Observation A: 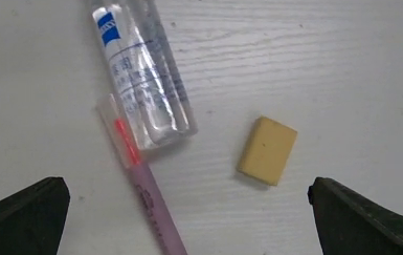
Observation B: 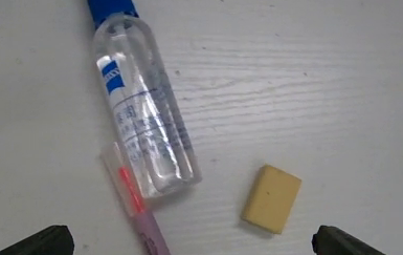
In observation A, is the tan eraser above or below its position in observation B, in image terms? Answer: Above
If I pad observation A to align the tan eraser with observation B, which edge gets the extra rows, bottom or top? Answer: Top
